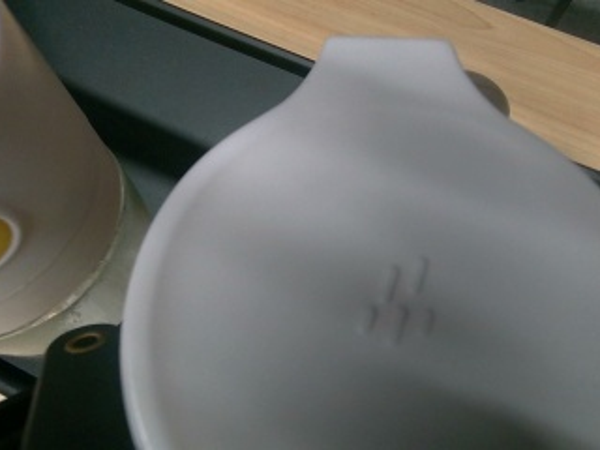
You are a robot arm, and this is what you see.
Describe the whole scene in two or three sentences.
A smooth, pale grey rounded object with a tab at the top fills much of the view. To its left is part of a pinkish-beige rounded object with a yellow spot ringed in white. Dark surfaces and a light wood-grain surface are visible behind them.
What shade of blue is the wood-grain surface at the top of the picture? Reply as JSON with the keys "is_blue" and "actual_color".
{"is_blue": false, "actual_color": "light brown"}
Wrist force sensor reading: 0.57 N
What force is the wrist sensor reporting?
0.57 N
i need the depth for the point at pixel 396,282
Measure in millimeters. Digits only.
64
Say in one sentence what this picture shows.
A close, slightly blurry view of a smooth pale grey object with a flat tab at its top and a few short raised marks on its face.
